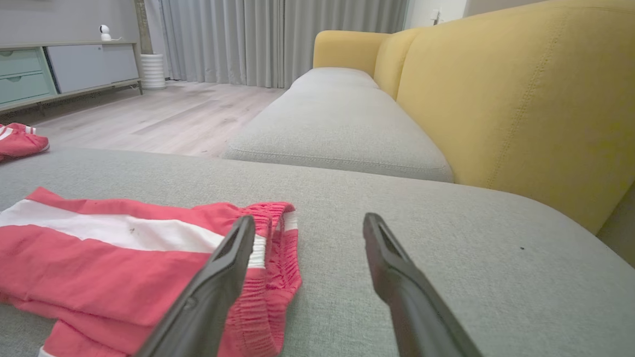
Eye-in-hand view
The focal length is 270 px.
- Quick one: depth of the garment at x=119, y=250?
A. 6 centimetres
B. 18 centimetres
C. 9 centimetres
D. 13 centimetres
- B. 18 centimetres
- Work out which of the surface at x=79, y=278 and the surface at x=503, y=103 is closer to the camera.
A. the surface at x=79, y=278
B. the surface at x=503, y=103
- A. the surface at x=79, y=278
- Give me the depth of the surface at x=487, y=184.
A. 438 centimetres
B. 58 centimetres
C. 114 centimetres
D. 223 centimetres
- B. 58 centimetres
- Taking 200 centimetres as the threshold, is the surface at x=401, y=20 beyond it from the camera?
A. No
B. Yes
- B. Yes
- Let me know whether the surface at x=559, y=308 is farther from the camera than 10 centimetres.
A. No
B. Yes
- B. Yes
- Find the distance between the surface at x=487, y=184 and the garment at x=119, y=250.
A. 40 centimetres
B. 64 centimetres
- B. 64 centimetres
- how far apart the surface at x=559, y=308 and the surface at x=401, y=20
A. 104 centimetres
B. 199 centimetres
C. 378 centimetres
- C. 378 centimetres
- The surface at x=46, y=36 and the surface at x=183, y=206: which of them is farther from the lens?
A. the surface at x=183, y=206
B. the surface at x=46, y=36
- B. the surface at x=46, y=36
